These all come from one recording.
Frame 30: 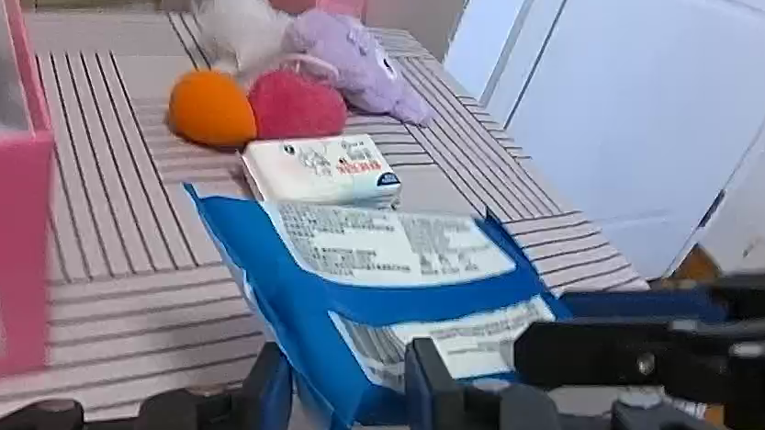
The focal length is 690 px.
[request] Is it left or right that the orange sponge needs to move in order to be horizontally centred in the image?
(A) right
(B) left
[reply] (A) right
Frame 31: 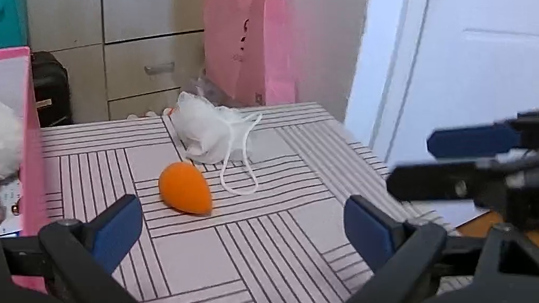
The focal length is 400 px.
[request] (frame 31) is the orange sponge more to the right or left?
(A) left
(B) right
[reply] (A) left
